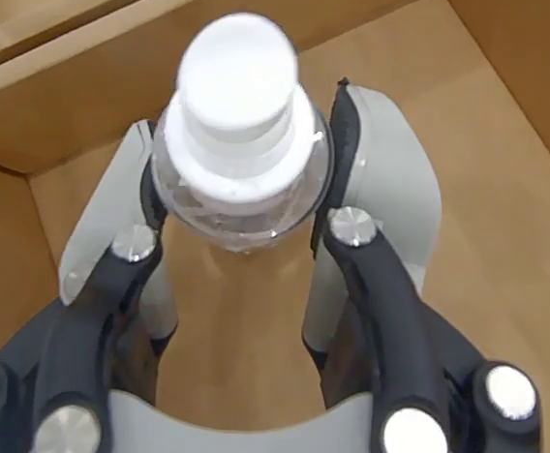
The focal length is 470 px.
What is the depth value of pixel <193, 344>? 18.8 centimetres
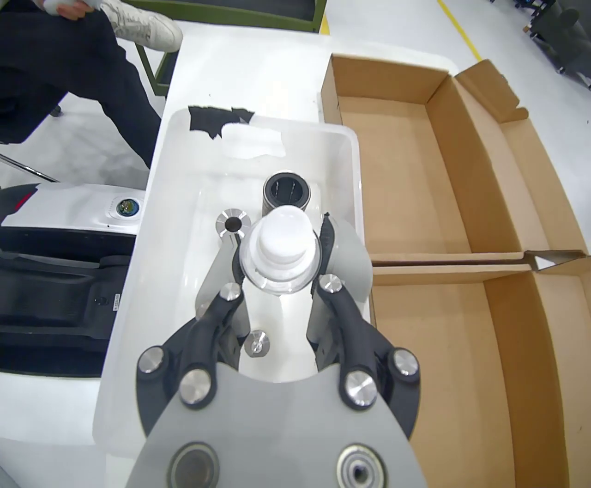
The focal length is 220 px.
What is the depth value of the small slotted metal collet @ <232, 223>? 23.9 centimetres
